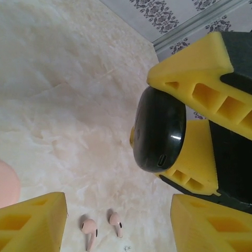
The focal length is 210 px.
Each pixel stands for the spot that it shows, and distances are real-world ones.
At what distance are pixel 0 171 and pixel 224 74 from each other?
0.542ft

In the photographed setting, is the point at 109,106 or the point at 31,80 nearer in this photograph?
the point at 31,80

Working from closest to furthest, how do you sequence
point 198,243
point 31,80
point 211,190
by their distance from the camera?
1. point 198,243
2. point 211,190
3. point 31,80

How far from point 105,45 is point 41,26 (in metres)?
0.166

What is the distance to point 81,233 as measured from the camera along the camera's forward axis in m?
0.221

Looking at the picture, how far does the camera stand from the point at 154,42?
2.557 feet

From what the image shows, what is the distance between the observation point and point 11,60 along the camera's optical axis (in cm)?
22.2

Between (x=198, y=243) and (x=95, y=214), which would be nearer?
(x=198, y=243)

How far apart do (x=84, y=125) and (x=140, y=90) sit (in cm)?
24.6

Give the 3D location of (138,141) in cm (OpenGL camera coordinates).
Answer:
(0.7, -0.9, -11.2)

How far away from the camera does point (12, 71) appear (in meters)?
0.217

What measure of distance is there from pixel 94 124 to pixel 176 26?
0.594 meters

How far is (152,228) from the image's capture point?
1.107 ft

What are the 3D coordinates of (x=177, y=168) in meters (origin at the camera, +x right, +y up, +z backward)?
(0.033, -0.028, -0.134)

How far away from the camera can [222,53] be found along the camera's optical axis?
0.089 m

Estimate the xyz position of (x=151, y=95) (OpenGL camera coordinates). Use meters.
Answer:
(0.013, 0.015, -0.104)

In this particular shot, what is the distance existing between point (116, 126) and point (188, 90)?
0.263 meters

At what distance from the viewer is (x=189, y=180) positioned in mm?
139

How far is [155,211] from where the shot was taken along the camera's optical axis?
36.4 cm

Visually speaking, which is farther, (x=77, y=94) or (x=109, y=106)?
(x=109, y=106)

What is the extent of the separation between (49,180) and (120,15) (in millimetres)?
543

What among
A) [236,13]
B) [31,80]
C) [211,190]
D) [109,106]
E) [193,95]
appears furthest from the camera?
[236,13]

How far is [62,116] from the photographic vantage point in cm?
25.7
